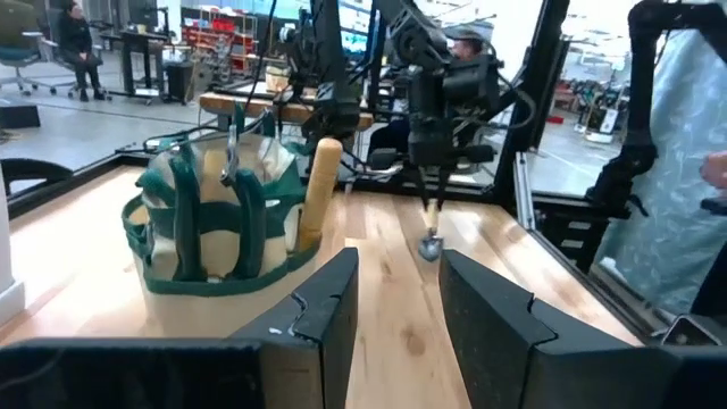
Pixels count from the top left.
Pixel (443, 342) appears at a camera distance of 35 centimetres.
Looking through the camera, pixel (85, 251) is about 41 centimetres away.
A straight line from pixel (326, 359) to pixel (327, 235) would be 46 centimetres long.
